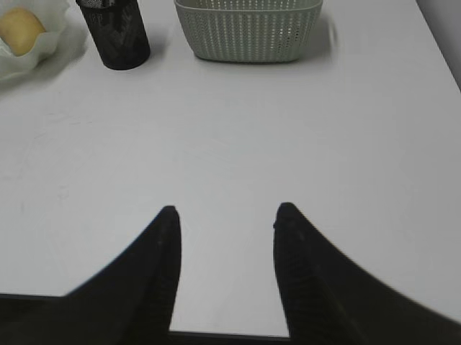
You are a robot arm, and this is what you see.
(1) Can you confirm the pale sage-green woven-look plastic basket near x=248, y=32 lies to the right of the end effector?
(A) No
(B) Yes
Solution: (B)
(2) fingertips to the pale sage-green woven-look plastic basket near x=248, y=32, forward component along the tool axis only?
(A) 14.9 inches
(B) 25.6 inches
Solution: (A)
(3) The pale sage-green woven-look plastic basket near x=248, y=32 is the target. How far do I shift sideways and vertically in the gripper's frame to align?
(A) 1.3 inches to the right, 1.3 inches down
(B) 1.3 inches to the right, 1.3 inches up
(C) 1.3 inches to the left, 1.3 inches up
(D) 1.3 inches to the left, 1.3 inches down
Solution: (B)
